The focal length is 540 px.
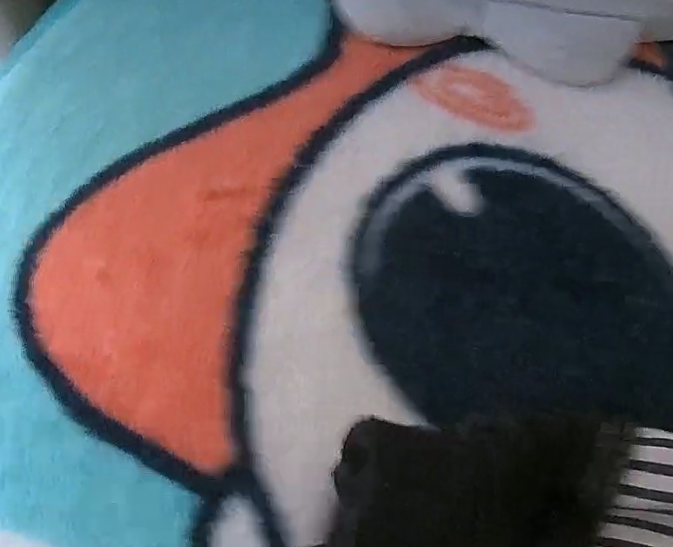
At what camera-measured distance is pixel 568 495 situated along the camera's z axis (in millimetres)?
102

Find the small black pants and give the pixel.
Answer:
[450,533]

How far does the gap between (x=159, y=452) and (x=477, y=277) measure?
0.310 feet

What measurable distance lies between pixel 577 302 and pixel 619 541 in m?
0.062

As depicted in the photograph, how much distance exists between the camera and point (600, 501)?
3.96 inches

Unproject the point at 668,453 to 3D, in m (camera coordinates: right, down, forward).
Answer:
(0.075, 0.039, 0.099)

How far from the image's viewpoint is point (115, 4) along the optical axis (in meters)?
0.215

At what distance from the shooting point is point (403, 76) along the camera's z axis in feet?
0.551

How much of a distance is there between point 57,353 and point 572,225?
0.154 metres

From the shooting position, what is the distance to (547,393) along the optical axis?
0.394ft

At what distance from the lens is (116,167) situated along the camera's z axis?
17.0 cm

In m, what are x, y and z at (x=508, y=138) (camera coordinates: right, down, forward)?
(0.050, -0.042, 0.152)

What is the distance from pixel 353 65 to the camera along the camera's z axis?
17.3 centimetres

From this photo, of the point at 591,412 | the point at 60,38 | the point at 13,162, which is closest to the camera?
the point at 591,412

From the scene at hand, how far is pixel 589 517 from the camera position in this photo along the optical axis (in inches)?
3.91

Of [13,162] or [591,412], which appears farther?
[13,162]

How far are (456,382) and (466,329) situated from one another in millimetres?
14

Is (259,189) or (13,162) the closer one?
(259,189)
